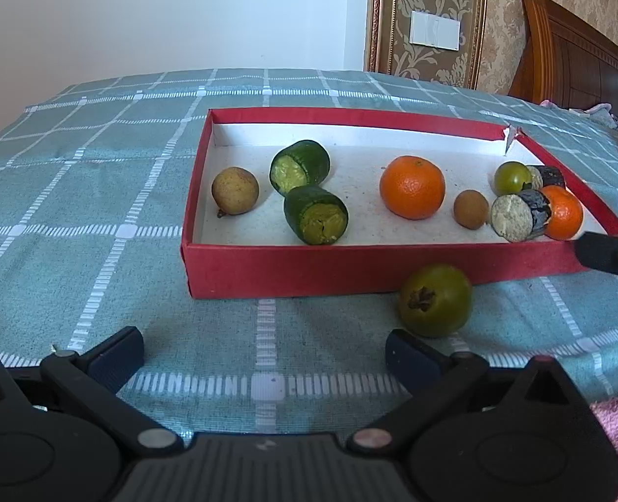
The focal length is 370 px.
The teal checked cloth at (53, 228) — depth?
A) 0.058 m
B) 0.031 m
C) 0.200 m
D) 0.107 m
C) 0.200 m
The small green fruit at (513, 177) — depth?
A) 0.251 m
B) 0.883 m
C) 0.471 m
A) 0.251 m
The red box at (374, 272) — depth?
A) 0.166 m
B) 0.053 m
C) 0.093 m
A) 0.166 m
